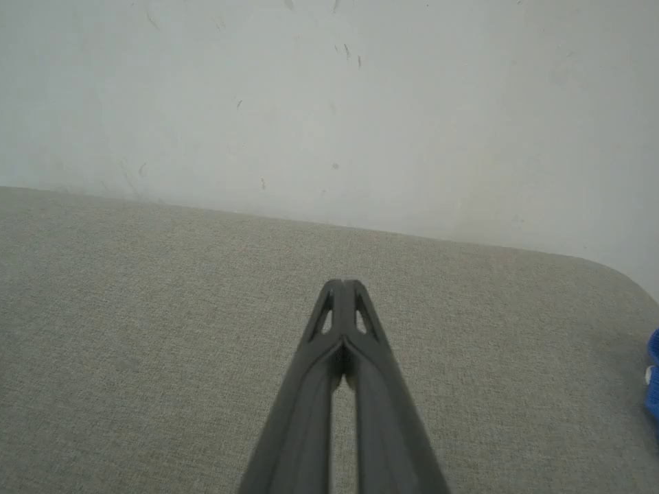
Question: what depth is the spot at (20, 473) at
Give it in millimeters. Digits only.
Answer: 201

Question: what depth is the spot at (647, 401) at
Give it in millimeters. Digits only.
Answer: 245

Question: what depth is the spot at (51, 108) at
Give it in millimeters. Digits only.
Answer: 587

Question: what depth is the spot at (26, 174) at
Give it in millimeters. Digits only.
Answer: 686

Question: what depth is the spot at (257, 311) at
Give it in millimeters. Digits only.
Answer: 312

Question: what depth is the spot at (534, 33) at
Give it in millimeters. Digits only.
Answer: 401

